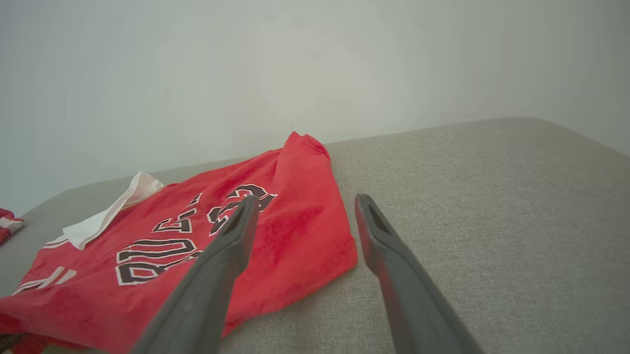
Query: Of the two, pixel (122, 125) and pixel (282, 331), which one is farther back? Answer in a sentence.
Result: In terms of distance to the camera, between pixel (122, 125) and pixel (282, 331) the larger belongs to pixel (122, 125).
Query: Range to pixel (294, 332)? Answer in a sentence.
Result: Measured from the camera, pixel (294, 332) is 0.166 m away.
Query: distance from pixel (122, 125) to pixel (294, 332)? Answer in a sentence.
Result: From pixel (122, 125) to pixel (294, 332) it is 0.731 m.
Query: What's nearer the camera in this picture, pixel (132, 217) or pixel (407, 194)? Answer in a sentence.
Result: Pixel (132, 217) and pixel (407, 194) differ in depth, and the closer of them is pixel (407, 194).
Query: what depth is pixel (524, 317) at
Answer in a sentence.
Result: From where the picture was taken, pixel (524, 317) is about 0.145 m away.
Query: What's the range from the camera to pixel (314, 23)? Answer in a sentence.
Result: The camera is separated from pixel (314, 23) by 0.478 m.
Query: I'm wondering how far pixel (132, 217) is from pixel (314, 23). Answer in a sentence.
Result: The distance separating pixel (314, 23) and pixel (132, 217) is roughly 0.474 m.
